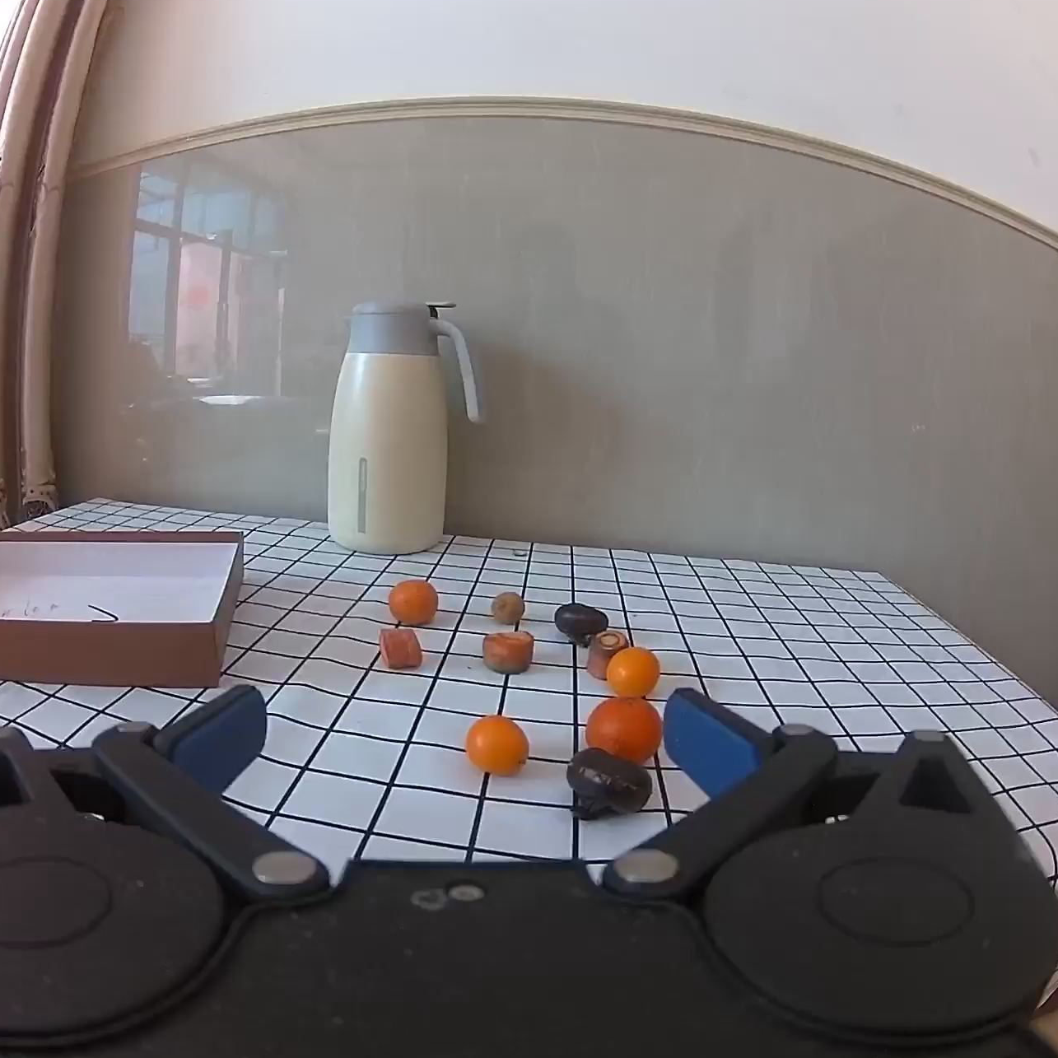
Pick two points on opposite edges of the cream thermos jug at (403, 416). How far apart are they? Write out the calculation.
True size ≈ 27.5 cm
Edge pixels: (399, 554), (408, 303)
Size in the image = √((408 - 399)² + (554 - 303)²) = 251 px
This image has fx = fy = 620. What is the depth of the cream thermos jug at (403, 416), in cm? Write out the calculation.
Distance = focal length × true size / size in the image = 620 × 27.5 / 251 = 67.9 cm
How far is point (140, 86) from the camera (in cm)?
69.7
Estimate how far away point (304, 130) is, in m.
0.688
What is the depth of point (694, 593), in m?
0.611
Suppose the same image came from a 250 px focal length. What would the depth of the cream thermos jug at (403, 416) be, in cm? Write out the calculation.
Distance = focal length × true size / size in the image = 250 × 27.5 / 251 = 27.4 cm
